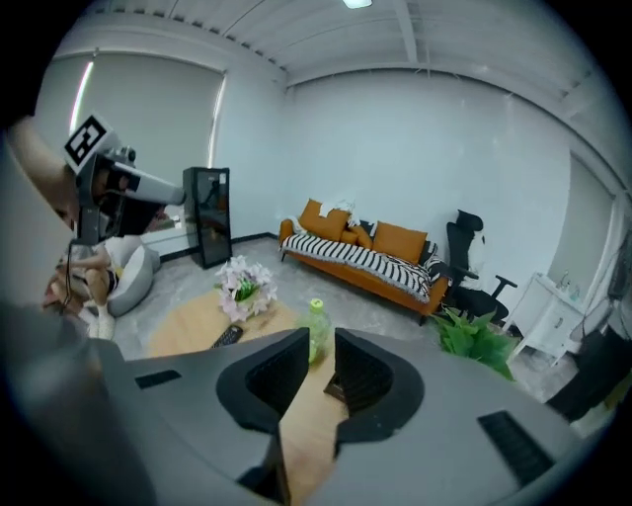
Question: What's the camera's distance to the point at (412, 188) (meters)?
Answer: Close to 1.38 meters.

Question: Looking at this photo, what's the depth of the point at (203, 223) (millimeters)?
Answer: About 1273 millimeters from the camera.

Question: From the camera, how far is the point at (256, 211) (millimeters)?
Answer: About 2290 millimeters from the camera.

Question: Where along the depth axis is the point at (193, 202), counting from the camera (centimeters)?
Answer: It's about 112 centimeters away.

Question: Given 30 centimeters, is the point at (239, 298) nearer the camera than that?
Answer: No.

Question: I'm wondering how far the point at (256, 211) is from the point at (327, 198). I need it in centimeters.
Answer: Around 118 centimeters.

